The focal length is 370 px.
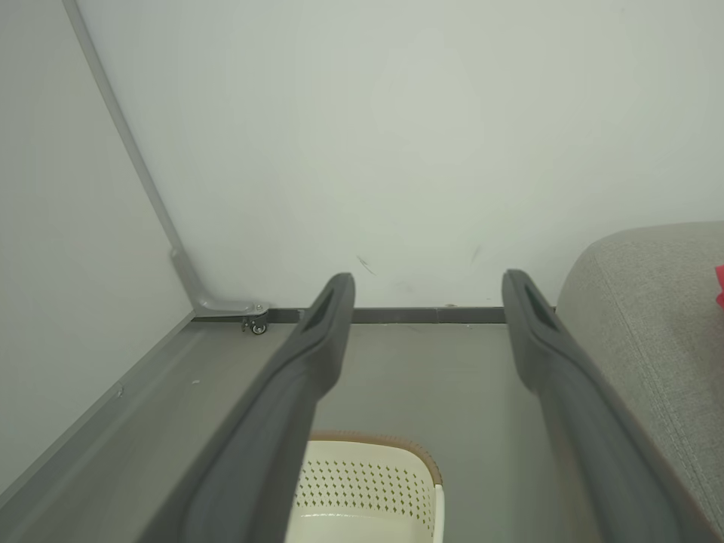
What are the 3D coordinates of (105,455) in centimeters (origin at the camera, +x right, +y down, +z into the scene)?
(-50.1, 36.3, 77.4)

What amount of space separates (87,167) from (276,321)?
53.3cm

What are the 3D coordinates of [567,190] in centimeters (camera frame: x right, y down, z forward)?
(38.6, -15.3, 65.7)

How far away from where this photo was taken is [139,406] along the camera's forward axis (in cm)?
87.5

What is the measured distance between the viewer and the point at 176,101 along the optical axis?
0.81m

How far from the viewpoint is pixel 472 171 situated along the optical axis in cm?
69.6

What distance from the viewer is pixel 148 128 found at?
865 mm

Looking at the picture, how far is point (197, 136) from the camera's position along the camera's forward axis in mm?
840

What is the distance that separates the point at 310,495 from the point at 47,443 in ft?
1.63

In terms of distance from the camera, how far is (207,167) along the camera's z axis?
87.1 cm

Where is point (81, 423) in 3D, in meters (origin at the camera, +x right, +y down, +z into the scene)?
(-0.530, 0.289, 0.754)

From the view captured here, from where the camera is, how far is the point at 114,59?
806 millimetres

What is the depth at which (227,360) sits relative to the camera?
3.112ft

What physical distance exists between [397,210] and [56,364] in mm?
699

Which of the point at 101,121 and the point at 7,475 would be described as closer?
the point at 7,475

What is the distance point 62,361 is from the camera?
0.73 meters

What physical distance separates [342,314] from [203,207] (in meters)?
0.93

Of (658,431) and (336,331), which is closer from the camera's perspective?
(336,331)

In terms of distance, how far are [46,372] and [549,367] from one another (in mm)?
883

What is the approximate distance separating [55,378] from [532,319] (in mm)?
888

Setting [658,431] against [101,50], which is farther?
[101,50]

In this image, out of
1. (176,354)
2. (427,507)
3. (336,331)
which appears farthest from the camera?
(176,354)

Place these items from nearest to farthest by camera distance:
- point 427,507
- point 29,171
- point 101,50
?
1. point 427,507
2. point 29,171
3. point 101,50
